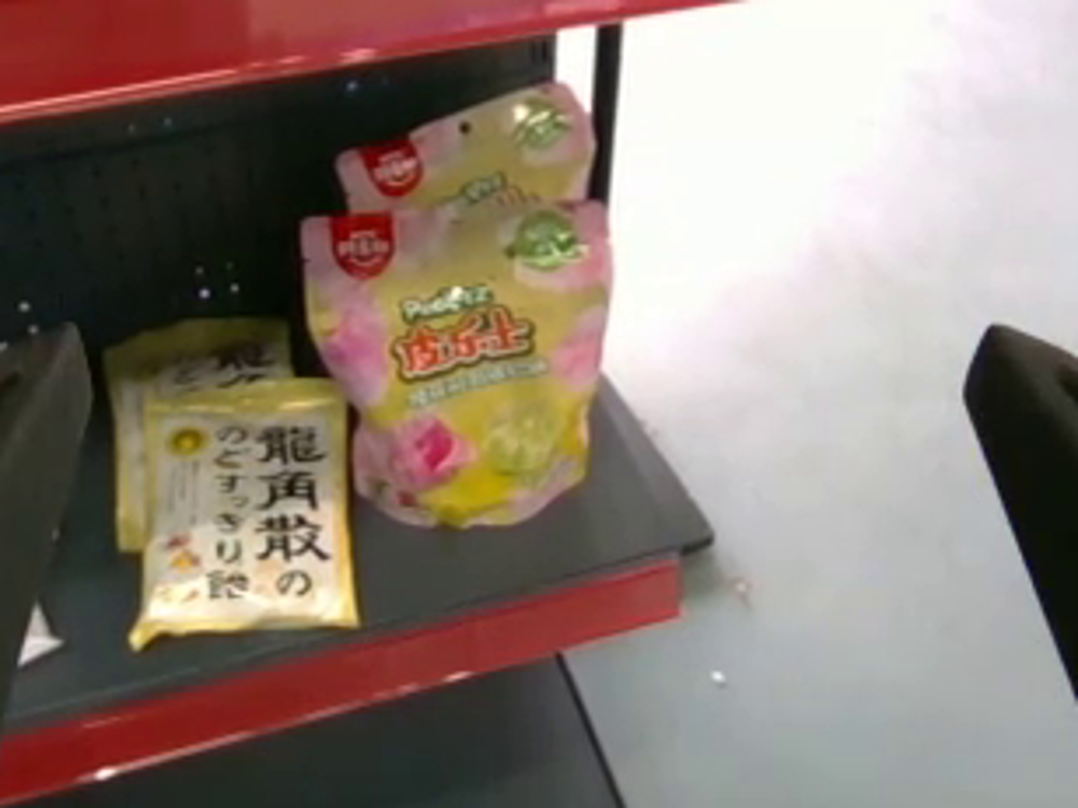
Can the hand, opened 9.4 cm, get around the yellow packet @ (246, 561)? Reply YES or NO.

NO

Looking at this photo, what's the depth of the yellow packet @ (246, 561)?

Approximately 69.5 cm.

